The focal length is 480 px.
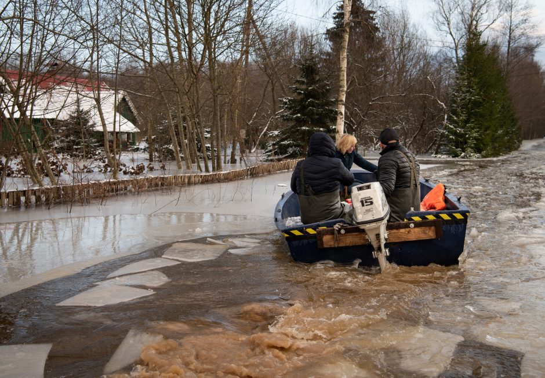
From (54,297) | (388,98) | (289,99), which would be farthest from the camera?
(388,98)

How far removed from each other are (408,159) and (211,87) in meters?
11.6

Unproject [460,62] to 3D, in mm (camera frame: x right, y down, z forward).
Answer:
(12846, -8630, 32688)

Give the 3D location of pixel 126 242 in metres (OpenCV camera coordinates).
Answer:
(-2.15, 0.78, 7.02)

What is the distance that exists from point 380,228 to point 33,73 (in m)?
6.66

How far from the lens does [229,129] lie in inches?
1272

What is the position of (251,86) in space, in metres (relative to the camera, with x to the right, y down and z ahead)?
(-1.45, -7.03, 32.78)

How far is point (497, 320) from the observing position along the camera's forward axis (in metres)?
4.01

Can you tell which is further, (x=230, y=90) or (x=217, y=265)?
(x=230, y=90)

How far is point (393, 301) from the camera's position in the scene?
4.52 metres

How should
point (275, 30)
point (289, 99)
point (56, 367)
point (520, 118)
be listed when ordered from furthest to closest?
point (520, 118), point (289, 99), point (275, 30), point (56, 367)

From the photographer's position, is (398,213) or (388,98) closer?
(398,213)

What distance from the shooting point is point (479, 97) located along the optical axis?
30.0m

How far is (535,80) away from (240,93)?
2459 inches

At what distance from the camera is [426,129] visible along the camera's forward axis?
35125 mm

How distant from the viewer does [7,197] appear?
9648 mm

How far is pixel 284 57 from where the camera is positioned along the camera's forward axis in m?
23.8

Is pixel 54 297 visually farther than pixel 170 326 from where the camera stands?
Yes

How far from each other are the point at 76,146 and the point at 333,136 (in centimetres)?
1227

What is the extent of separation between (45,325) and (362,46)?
83.7 ft

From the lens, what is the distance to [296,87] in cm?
2206

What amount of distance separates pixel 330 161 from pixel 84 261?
3.28m

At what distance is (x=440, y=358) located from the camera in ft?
10.9
